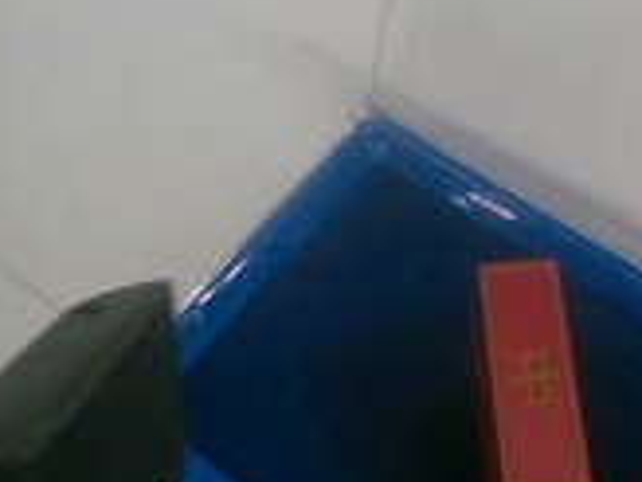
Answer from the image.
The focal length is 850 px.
Determine whether the point at (565, 444) is positioned at a distance of less than 50 millimetres from the camera. Yes or no?
No
Given 400 millimetres, is the point at (334, 154) nearer the camera than that? Yes or no?
Yes
Report the depth value at the point at (534, 421). Give it in millimeters. Just the number.
102
Tell me the distance between the camera and the point at (5, 213). Give it in millimeters. Just the number.
199
